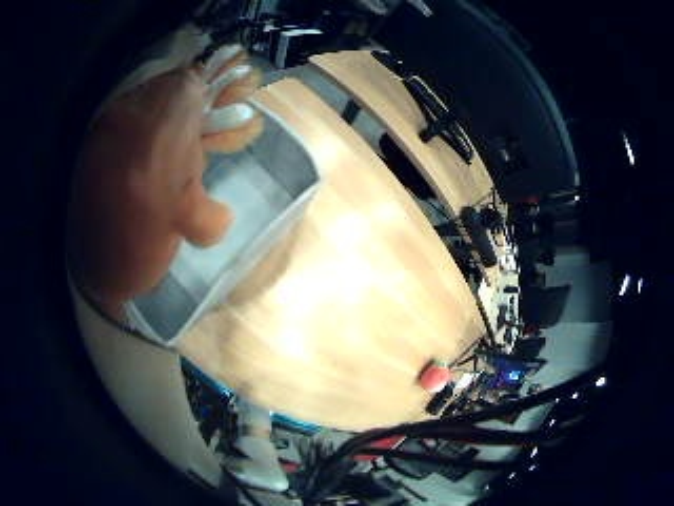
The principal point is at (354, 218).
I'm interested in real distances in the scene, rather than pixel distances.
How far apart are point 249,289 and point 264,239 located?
0.589 feet

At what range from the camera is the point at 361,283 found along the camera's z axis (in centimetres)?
37.3

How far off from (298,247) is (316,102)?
43.1 centimetres

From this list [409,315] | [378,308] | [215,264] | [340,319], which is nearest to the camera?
[215,264]

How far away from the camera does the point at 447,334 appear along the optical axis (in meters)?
0.484

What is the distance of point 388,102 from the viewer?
0.419 m

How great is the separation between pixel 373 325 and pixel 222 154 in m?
0.541

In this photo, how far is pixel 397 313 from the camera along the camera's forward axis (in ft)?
1.322

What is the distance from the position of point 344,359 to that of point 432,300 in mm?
335

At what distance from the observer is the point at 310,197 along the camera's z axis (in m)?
0.230

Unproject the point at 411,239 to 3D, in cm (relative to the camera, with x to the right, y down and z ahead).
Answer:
(18.0, 3.1, 45.6)

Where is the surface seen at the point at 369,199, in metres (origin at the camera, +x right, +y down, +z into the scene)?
(0.047, -0.079, 0.414)

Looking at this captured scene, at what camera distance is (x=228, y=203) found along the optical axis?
0.865ft

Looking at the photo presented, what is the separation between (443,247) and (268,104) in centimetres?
72.5

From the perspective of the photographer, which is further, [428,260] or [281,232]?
[428,260]

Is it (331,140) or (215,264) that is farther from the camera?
(331,140)

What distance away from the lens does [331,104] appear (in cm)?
118.1

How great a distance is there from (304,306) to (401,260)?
28.1 centimetres

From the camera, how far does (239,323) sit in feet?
0.824

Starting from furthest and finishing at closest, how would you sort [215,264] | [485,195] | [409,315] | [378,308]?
[485,195]
[409,315]
[378,308]
[215,264]

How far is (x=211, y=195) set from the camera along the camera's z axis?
0.821 ft

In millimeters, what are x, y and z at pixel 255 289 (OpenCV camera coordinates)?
(-198, 125, 280)

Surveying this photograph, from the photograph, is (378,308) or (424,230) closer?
(378,308)
